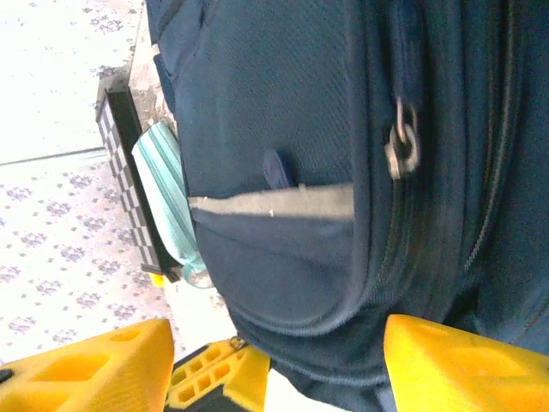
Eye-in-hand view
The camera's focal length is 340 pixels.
The distance from the camera to the spot at pixel 37,18 is 18.4 inches.
The depth of the spot at pixel 111,119 is 24.3 inches.
The spot at pixel 299,144 is at a depth of 5.4 inches.
From the viewpoint of this photo, the spot at pixel 95,192 is 33.3 inches away.
Of the spot at pixel 416,250 and the spot at pixel 239,369, the shallower in depth is the spot at pixel 416,250.
The real-world distance between the spot at pixel 299,144 and the spot at pixel 416,250 is approximately 2.4 inches.
The photo places the spot at pixel 366,288 at a depth of 4.4 inches.
The spot at pixel 366,288 lies at a distance from the spot at pixel 111,119 of about 25.0 inches.
